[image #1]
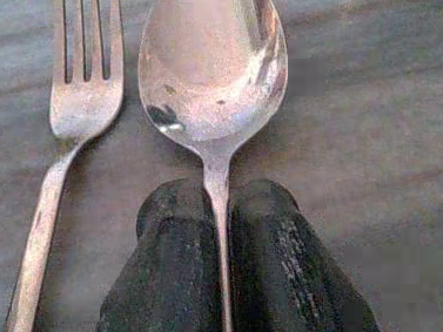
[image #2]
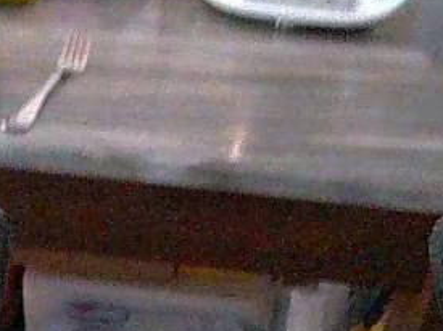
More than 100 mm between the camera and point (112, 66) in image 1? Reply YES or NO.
YES
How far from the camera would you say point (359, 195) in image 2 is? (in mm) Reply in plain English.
Looks like 412 mm.
